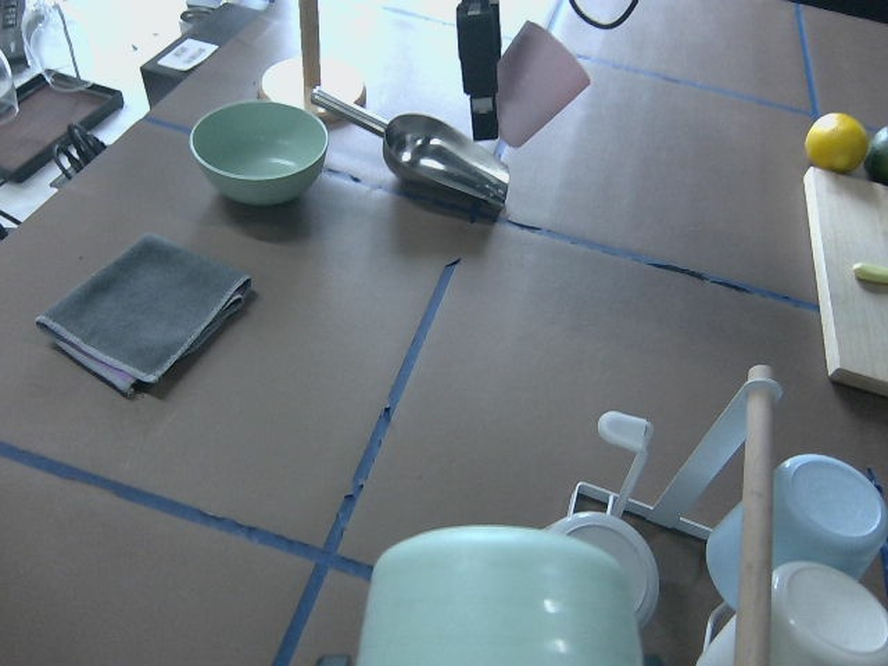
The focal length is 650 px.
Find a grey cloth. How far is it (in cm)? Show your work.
Pixel: (153, 305)
Edges: (81, 361), (209, 259)
Size in pixels = √((209 - 81)² + (361 - 259)²) = 164 px
True size ≈ 15.5 cm
Distance from the camera = focal length × true size / size in pixels = 650 × 15.5 / 164 = 61.4 cm
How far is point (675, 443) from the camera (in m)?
0.557
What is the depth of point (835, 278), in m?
0.702
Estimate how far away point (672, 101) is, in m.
1.004
